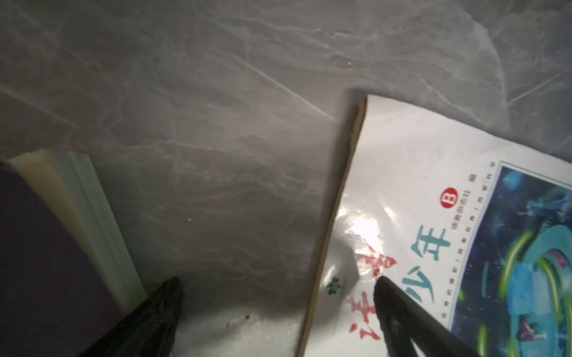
**Question:** How far forward must the end effector still travel before its fingertips come level with the thick white book at (451, 218)?
**Answer:** About 2.6 centimeters.

**Question:** Checking alignment with the thick white book at (451, 218): does the arm go left or right?
**Answer:** Right, as far as I can tell.

